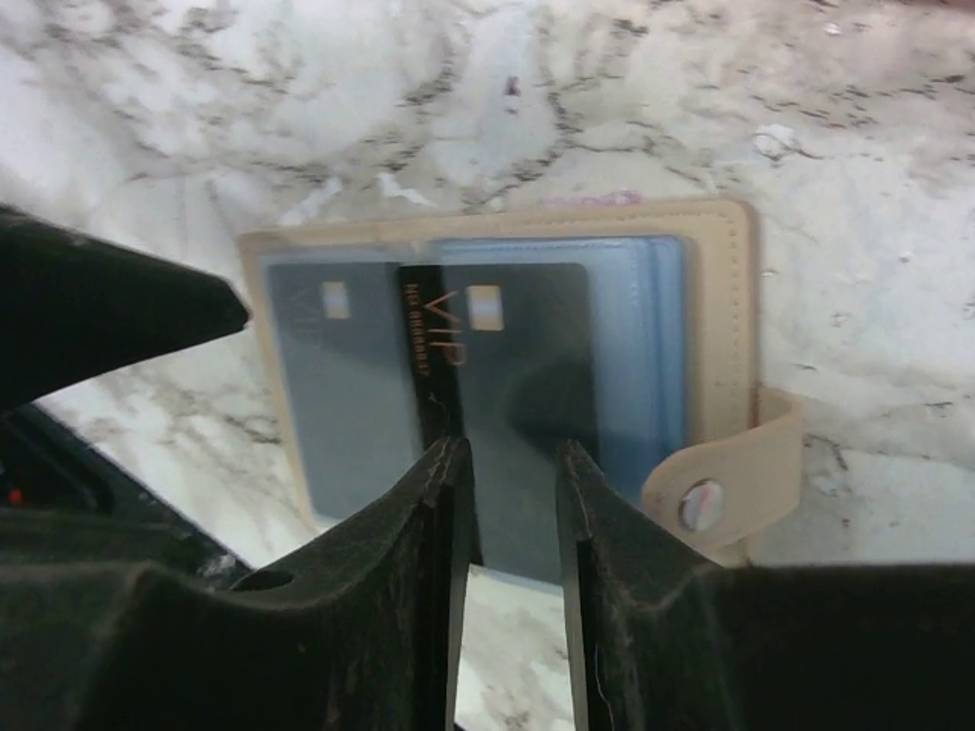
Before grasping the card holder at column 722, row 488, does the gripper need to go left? no
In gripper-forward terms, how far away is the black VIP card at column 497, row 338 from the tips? 1.1 in
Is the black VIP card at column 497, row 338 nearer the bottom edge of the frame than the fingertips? no
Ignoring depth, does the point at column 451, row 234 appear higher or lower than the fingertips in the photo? higher
